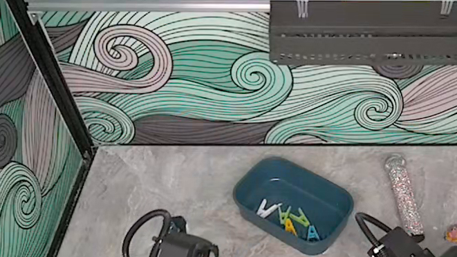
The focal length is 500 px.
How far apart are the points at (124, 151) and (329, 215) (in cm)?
53.0
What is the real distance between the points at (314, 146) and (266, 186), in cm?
18.9
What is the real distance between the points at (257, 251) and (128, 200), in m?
0.328
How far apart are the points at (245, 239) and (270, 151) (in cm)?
26.3
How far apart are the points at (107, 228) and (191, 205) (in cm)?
18.2
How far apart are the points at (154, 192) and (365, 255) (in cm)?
49.6
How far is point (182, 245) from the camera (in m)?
0.630
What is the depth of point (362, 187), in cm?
115.5
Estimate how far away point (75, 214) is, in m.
1.104
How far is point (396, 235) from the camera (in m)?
0.705
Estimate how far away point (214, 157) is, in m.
1.222
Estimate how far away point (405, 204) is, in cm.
107.5
